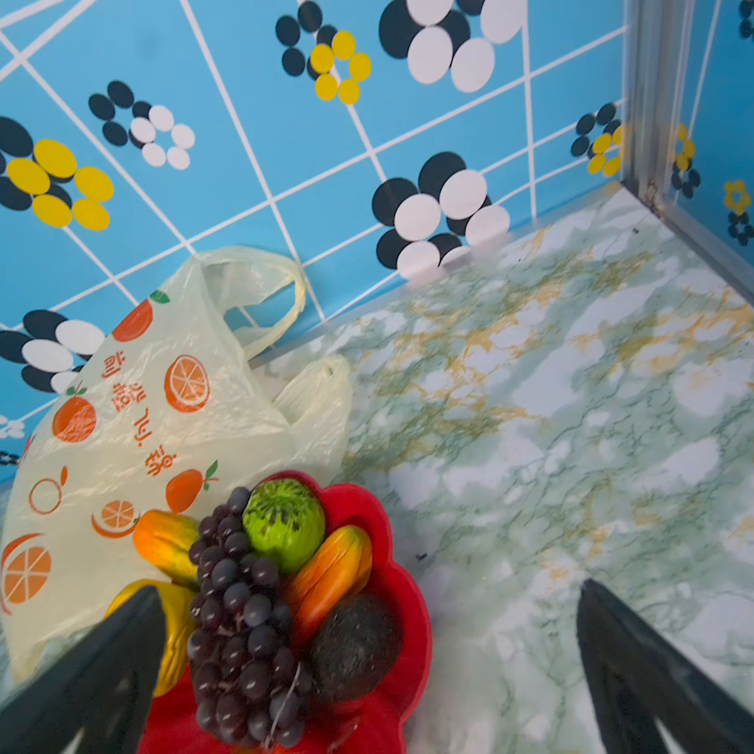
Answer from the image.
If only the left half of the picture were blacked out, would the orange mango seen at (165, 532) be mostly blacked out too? Yes.
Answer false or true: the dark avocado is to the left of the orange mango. False.
